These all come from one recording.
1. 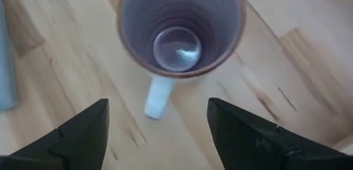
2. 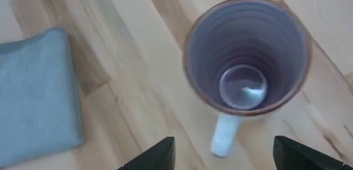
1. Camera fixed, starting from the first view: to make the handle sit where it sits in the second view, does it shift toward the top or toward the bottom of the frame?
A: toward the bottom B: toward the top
A
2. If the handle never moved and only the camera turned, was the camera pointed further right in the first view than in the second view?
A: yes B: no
A
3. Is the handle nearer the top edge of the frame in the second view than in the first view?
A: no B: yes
A
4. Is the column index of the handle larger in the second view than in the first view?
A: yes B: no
A
